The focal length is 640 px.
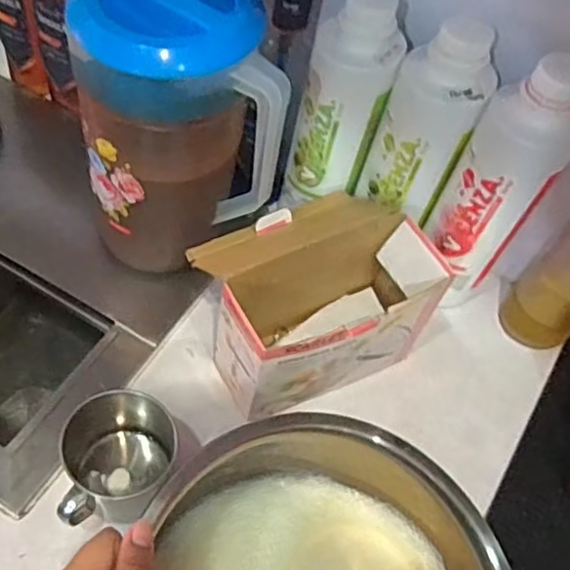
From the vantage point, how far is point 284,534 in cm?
47.5

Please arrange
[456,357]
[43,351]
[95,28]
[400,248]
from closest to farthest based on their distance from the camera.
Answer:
1. [95,28]
2. [400,248]
3. [456,357]
4. [43,351]

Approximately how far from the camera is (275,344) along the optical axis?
657mm

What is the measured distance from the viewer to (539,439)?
655 millimetres

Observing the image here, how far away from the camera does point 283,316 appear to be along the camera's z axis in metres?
0.66

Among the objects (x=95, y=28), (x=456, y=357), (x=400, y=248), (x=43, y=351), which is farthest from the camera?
(x=43, y=351)

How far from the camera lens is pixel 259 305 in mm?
611

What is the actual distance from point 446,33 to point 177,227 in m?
0.27

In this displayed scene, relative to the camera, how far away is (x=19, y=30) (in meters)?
0.77

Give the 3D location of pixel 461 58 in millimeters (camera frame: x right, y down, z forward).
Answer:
(132, -175, 570)

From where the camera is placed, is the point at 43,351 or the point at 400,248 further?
the point at 43,351

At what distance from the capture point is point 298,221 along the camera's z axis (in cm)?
65.6

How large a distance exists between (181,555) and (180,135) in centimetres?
33.6

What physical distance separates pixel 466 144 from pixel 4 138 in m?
0.55

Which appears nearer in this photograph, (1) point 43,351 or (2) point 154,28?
(2) point 154,28

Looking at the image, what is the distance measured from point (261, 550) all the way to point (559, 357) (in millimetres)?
397

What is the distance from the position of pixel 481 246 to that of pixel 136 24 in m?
0.36

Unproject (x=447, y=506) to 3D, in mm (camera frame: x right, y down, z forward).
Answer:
(113, 160, 474)

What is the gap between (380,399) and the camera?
657mm

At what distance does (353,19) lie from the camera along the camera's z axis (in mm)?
580

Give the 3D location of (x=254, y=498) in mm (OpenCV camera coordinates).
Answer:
(-24, 165, 486)

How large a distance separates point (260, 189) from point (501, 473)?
343 millimetres

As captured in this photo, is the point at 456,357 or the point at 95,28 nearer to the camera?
the point at 95,28
